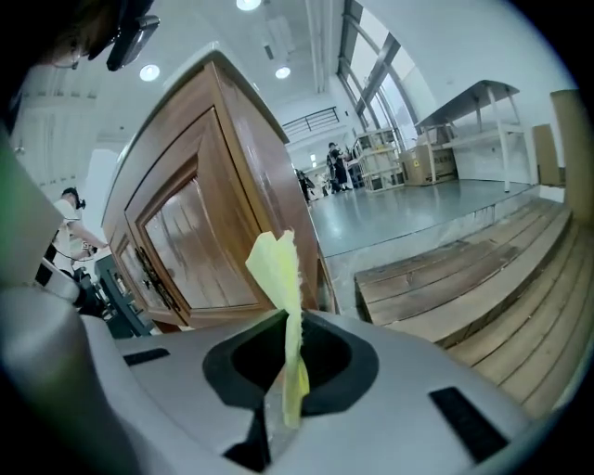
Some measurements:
Ranking the door fronts at (x=196, y=251) and the spot at (x=255, y=227) by depth, the farther comes out as the door fronts at (x=196, y=251).
The spot at (x=406, y=292) and the door fronts at (x=196, y=251) are 524 mm apart.
The spot at (x=374, y=253) and the spot at (x=200, y=175) differ in depth, and the closer of them is the spot at (x=200, y=175).
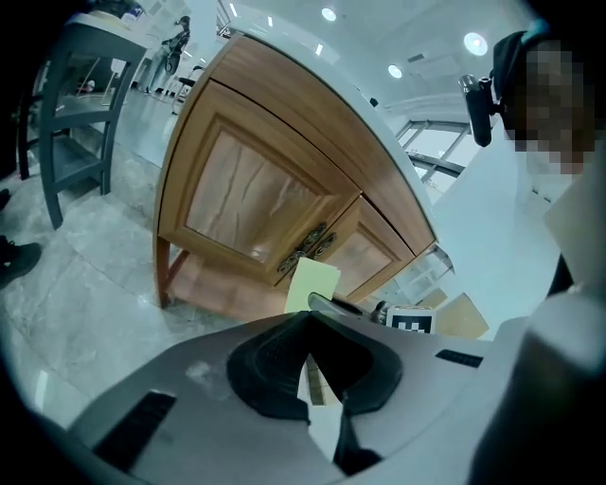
Ranking the handles at (x=306, y=249) and the cloth at (x=311, y=283) by depth, the farther comes out as the handles.
The cloth at (x=311, y=283) and the handles at (x=306, y=249) are 67 mm apart.
The spot at (x=387, y=296) and the spot at (x=271, y=282) differ in depth, and the closer of them is the spot at (x=271, y=282).
